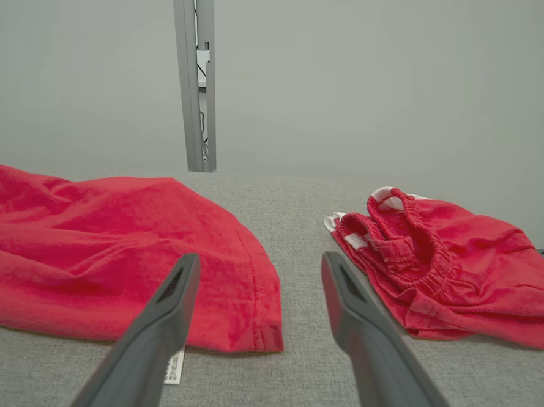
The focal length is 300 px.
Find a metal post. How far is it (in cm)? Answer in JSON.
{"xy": [194, 82], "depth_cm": 62.0}
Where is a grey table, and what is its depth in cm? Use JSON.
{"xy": [294, 387], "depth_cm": 16.8}
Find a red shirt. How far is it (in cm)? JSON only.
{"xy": [67, 246], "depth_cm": 22.4}
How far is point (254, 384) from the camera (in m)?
0.17
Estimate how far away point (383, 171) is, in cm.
71.8
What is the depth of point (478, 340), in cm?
20.4
